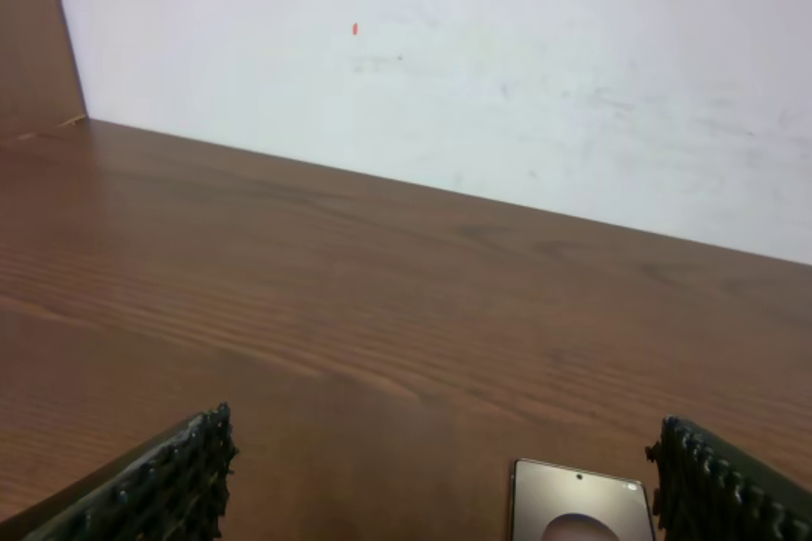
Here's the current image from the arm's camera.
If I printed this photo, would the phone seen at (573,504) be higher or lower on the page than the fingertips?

lower

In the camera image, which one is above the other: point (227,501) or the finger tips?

the finger tips

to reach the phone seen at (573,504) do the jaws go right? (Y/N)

Y

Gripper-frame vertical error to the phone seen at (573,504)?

6.2 in down

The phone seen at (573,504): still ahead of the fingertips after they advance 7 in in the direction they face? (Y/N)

N

